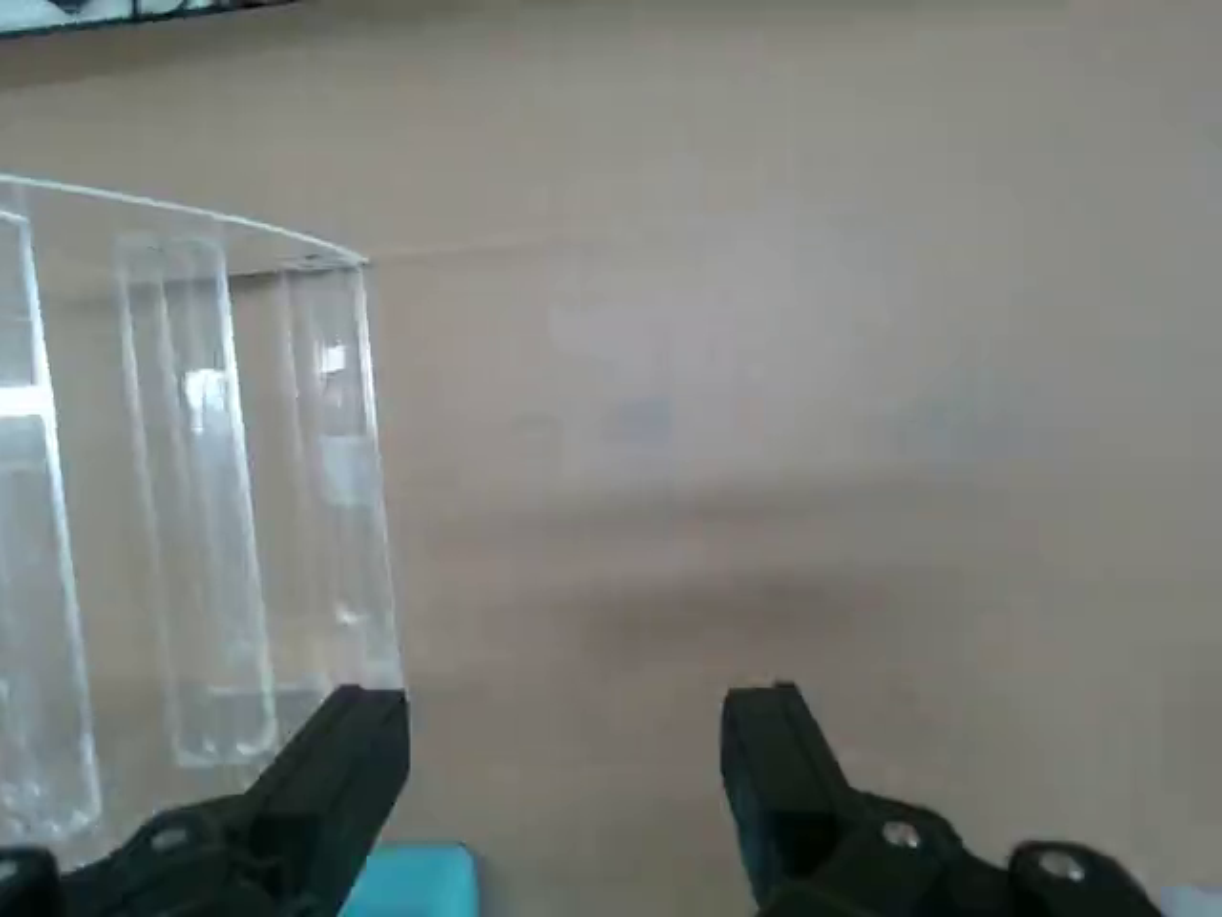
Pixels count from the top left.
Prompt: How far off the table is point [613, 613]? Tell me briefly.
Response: Relative to the table, the height of point [613, 613] is 0.000 meters.

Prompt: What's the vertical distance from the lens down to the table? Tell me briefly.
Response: The camera is 0.513 meters above the table.

